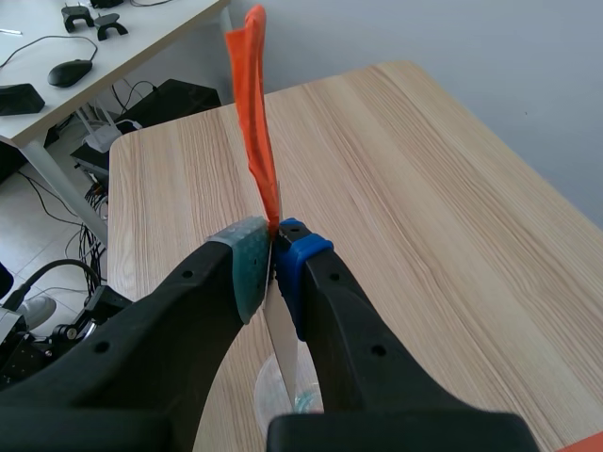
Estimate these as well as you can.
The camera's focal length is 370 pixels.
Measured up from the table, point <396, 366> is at 33 cm.
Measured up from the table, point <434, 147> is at 0 cm.
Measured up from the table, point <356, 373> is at 33 cm.
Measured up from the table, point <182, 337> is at 32 cm.
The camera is 39 cm above the table.
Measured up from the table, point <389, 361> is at 33 cm.
